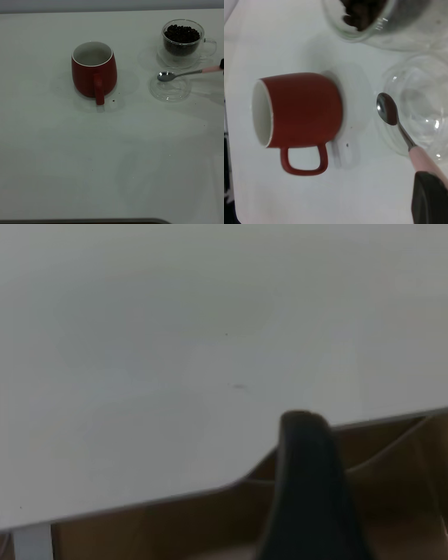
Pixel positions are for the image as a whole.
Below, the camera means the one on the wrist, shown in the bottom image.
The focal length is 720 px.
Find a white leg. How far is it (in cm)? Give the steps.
Pixel: (34, 548)
Opposite edges: (14, 550), (52, 547)
Size in pixels = √((52 - 14)² + (550 - 547)²) = 38 px
Physical size ≈ 7.0 cm
Depth = focal length × physical size / size in pixels = 720 × 7.0 / 38 = 132.6 cm
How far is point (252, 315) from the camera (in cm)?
50.2
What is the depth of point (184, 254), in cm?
52.0
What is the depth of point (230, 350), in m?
0.49
